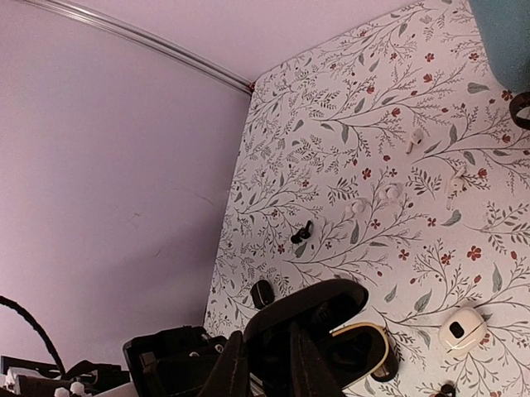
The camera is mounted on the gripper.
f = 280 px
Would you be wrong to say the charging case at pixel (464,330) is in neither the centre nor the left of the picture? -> No.
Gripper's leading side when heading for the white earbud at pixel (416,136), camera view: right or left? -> Right.
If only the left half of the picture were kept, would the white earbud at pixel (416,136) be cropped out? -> Yes.
